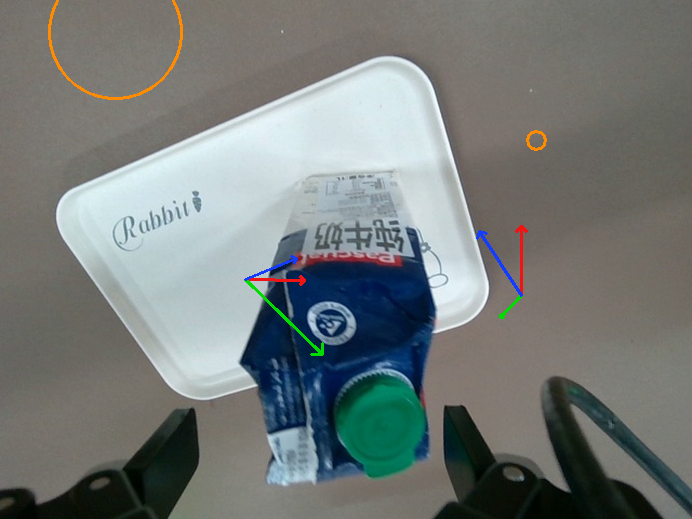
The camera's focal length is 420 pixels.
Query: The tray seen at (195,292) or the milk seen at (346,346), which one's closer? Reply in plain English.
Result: It looks like the milk is nearer.
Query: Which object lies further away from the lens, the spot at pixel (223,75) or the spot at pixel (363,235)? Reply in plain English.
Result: The spot at pixel (223,75) lies farther out.
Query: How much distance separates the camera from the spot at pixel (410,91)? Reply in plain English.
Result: Approximately 28.6 cm.
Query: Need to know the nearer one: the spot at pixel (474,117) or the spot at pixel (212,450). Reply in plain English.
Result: The spot at pixel (474,117) is nearer.
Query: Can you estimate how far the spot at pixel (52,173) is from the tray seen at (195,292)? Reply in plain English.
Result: ~14.1 cm
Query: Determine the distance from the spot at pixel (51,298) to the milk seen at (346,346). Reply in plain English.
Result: That's roughly 35.4 cm.
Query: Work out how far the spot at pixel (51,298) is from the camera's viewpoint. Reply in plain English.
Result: It's roughly 36.7 cm from the lens.
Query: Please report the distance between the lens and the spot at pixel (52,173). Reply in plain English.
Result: Around 32.1 cm.
